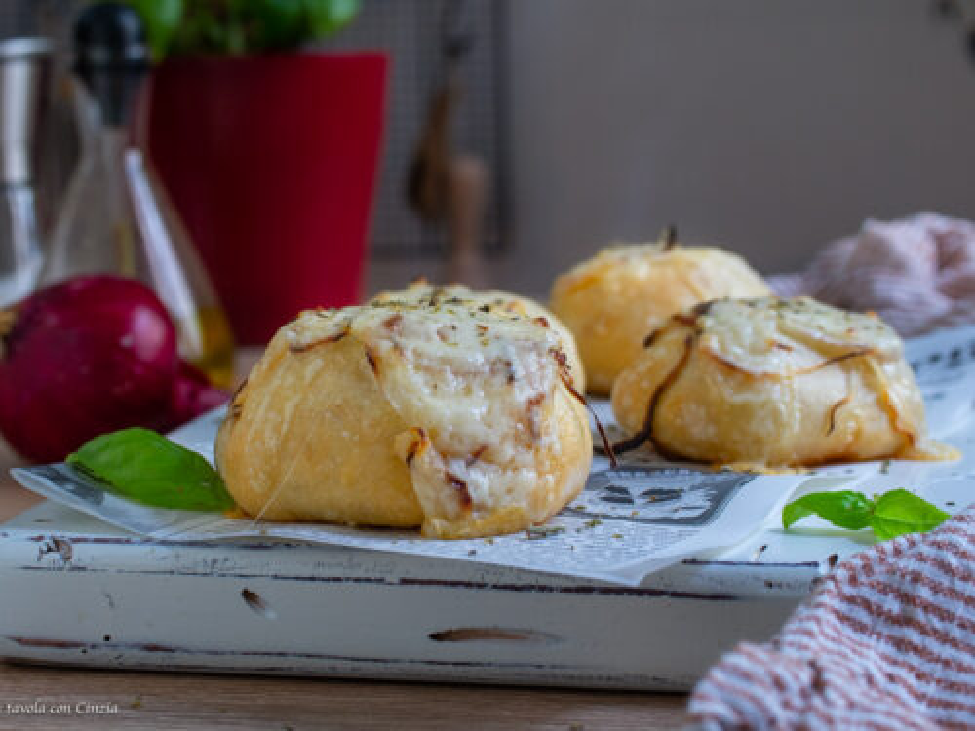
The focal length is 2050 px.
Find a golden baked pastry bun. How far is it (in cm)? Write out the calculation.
Position in the image: (408, 422)
Edge pixels: (221, 425), (587, 422)
Size in pixels = √((587 - 221)² + (425 - 422)²) = 366 px
Real size ≈ 9.2 cm
Distance from the camera = focal length × real size / size in pixels = 2050 × 9.2 / 366 = 51.5 cm
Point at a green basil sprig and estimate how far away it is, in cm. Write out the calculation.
Position in the image: (153, 470)
Edge pixels: (78, 449), (233, 500)
Size in pixels = √((233 - 78)² + (500 - 449)²) = 163 px
Real size ≈ 4.3 cm
Distance from the camera = focal length × real size / size in pixels = 2050 × 4.3 / 163 = 54.1 cm
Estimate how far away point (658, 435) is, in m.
0.616
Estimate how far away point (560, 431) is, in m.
0.526
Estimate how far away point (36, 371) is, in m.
0.642
